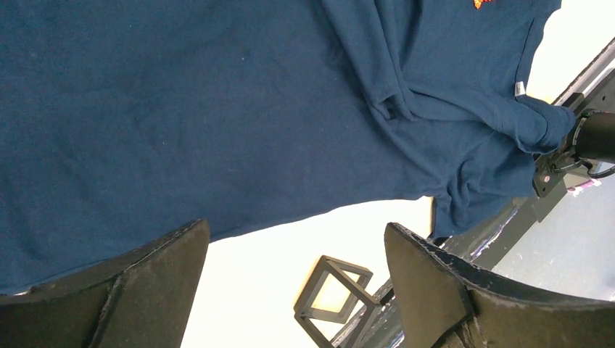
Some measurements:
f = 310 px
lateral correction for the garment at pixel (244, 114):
left
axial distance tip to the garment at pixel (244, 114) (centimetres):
12.1
